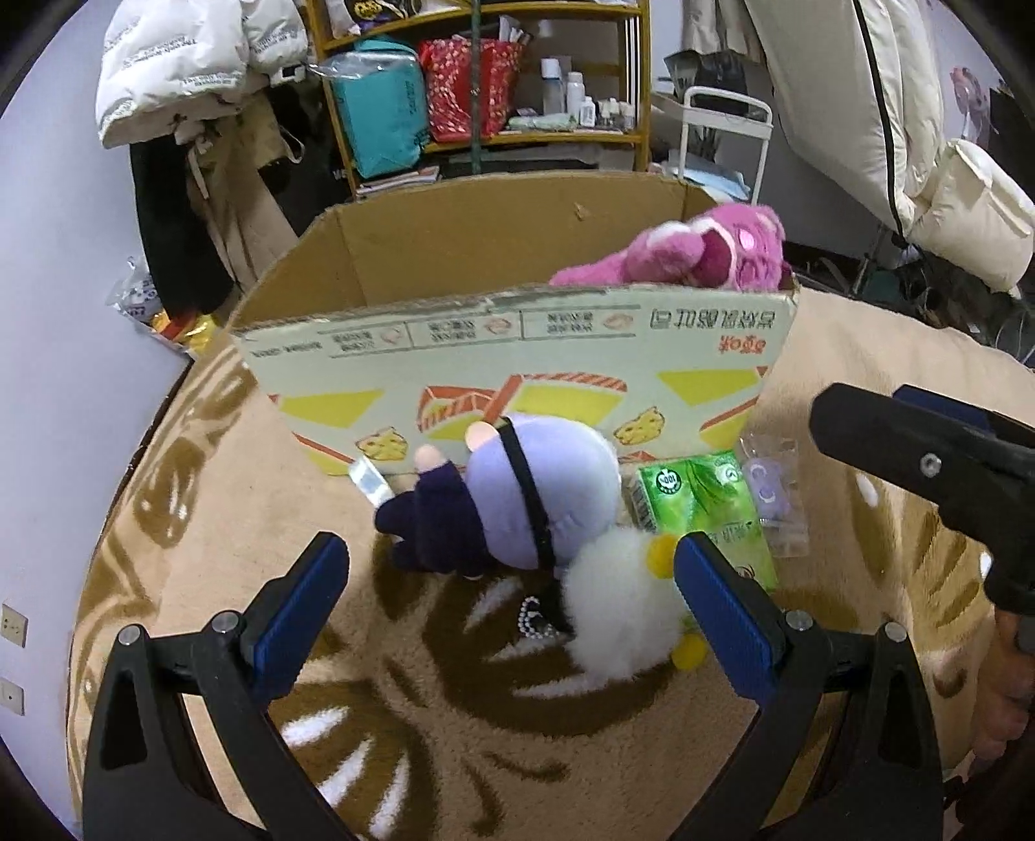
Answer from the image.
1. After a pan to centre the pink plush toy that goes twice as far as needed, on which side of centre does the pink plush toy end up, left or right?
left
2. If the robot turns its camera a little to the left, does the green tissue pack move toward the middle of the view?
no
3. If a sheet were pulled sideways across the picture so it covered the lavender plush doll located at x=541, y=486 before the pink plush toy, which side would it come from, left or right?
left
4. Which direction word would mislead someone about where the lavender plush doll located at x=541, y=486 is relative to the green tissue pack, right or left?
right
